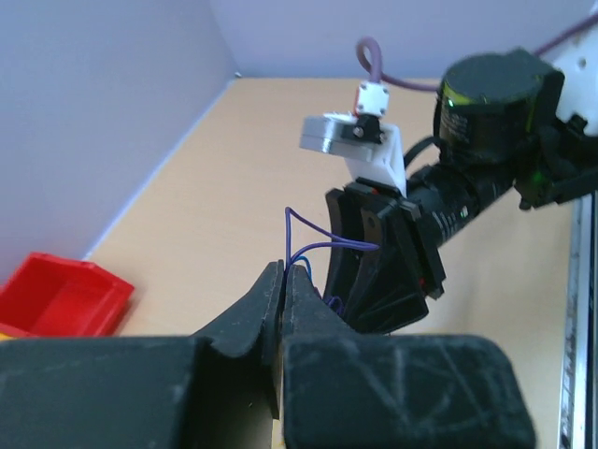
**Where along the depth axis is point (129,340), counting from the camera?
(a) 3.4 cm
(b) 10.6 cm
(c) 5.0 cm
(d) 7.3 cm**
a

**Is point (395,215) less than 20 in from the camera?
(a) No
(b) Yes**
b

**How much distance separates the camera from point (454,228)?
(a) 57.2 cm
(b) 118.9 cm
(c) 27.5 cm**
c

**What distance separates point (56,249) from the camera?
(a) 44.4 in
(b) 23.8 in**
b

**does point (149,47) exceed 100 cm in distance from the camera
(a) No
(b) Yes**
a

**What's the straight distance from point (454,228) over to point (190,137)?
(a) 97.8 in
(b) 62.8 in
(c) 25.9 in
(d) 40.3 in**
c

